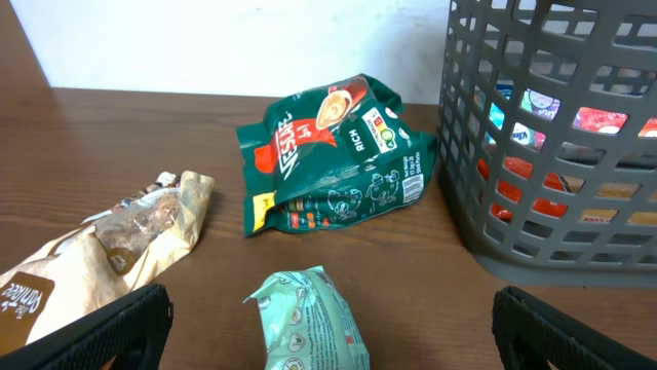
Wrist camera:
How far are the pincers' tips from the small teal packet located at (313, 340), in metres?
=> 0.122m from the fingertips.
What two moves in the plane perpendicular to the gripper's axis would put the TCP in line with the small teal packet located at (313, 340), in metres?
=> It's 0.010m left and 0.101m down in the gripper's frame.
